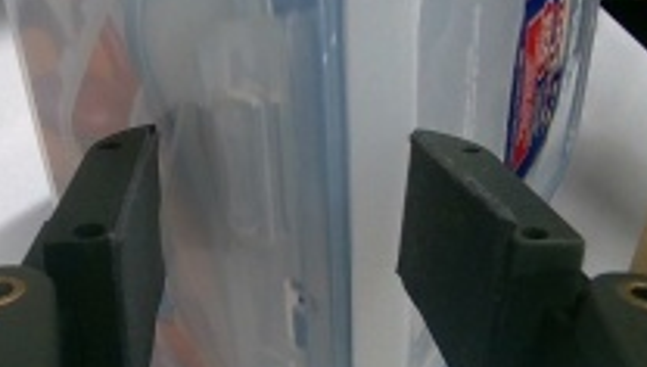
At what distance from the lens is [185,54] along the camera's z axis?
108 mm

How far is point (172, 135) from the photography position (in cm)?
12.0

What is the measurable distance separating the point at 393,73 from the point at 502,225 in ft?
0.153

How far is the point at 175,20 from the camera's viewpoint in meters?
0.106

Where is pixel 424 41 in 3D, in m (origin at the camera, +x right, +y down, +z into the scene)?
(0.020, -0.028, 0.139)

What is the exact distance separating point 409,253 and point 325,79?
0.118 ft

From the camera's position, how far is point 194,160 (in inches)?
4.62

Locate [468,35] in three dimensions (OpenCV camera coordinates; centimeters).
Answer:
(3.4, -3.5, 16.7)

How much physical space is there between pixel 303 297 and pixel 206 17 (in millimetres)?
47

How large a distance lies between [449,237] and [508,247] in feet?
0.051

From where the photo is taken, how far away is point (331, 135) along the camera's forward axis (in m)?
0.100

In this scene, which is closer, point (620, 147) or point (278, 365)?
point (278, 365)

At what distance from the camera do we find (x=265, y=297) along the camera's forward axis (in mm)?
119

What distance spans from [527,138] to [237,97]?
5.49 inches

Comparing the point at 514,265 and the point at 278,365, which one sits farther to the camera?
the point at 278,365

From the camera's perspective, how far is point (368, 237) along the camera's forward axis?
12.3 centimetres

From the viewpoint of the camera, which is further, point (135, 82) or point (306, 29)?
point (135, 82)

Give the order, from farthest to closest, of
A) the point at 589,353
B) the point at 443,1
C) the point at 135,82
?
the point at 443,1
the point at 135,82
the point at 589,353

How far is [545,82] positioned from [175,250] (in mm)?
140

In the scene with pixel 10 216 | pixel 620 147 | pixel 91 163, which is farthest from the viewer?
pixel 620 147

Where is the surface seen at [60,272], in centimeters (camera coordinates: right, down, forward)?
(-3.2, 1.1, 7.8)

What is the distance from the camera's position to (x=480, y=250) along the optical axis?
0.298 feet

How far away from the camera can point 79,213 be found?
0.276 feet
